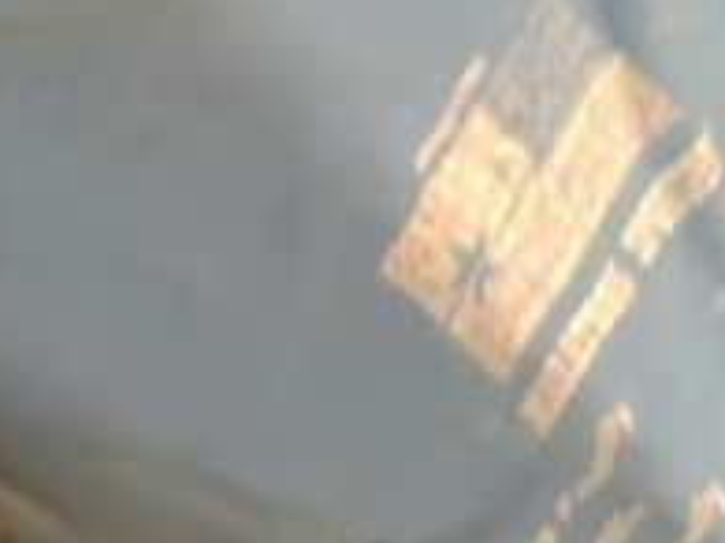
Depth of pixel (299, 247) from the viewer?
309 mm
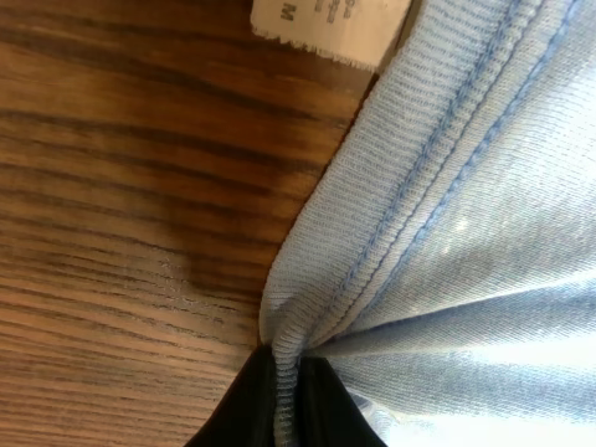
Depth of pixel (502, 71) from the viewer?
70 mm
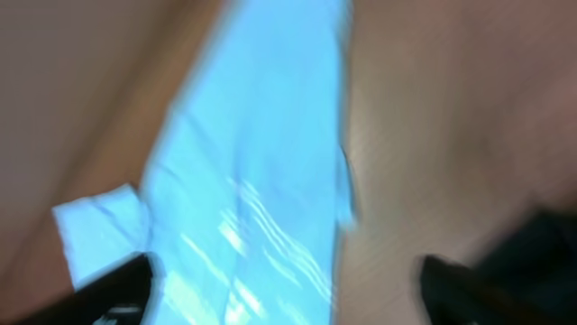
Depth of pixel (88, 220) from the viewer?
491 mm
